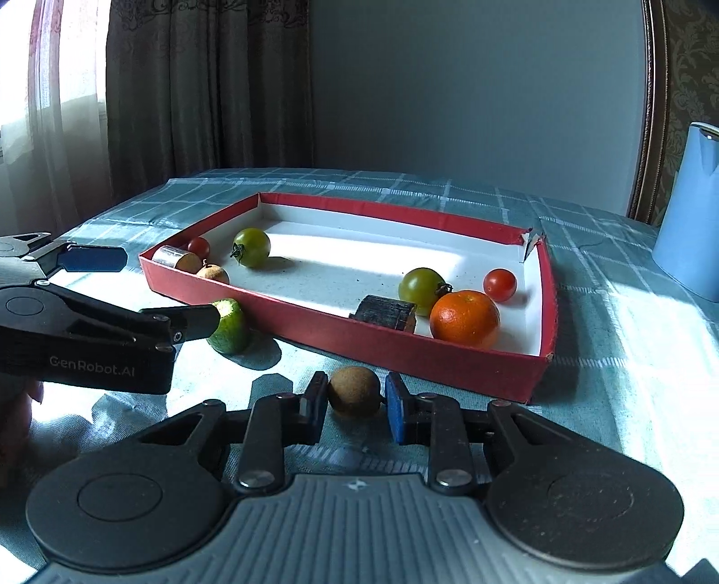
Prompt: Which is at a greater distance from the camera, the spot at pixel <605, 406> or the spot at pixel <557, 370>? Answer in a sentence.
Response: Comparing the spot at pixel <557, 370> and the spot at pixel <605, 406>, the more distant object is the spot at pixel <557, 370>.

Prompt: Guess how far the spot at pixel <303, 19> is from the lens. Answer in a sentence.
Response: The z-distance from the camera to the spot at pixel <303, 19> is 1.000 meters.

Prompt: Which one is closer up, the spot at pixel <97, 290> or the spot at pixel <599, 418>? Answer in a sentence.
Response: In the depth comparison of the spot at pixel <97, 290> and the spot at pixel <599, 418>, the closer one is the spot at pixel <599, 418>.

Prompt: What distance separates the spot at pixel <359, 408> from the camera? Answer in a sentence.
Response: The camera is separated from the spot at pixel <359, 408> by 0.130 meters.

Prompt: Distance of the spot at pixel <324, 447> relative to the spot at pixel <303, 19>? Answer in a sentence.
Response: The distance from the spot at pixel <303, 19> to the spot at pixel <324, 447> is 1.489 meters.

